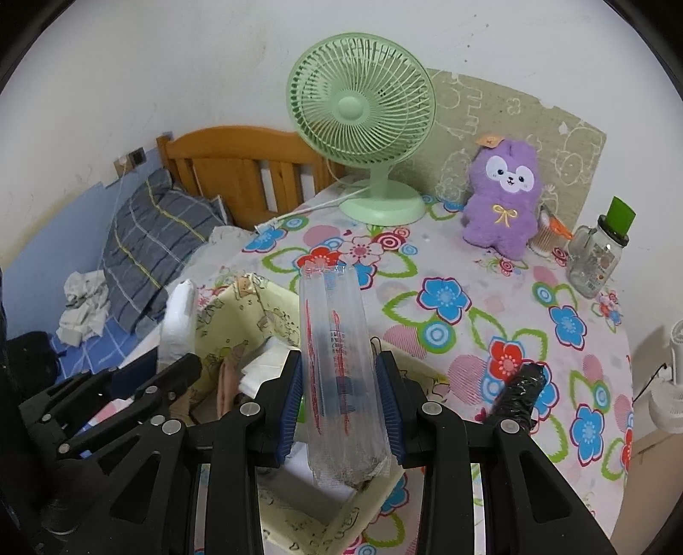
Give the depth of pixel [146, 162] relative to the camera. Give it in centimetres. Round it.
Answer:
89 cm, roughly.
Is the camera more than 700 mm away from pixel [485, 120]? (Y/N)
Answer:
N
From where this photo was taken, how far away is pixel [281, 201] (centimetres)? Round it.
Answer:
Close to 77 cm.
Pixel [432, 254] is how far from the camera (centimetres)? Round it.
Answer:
It's 40 cm away.
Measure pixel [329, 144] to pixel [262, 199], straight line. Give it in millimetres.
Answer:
They're about 537 mm apart.
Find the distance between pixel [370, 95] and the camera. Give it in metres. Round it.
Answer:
It's roughly 0.26 m from the lens.
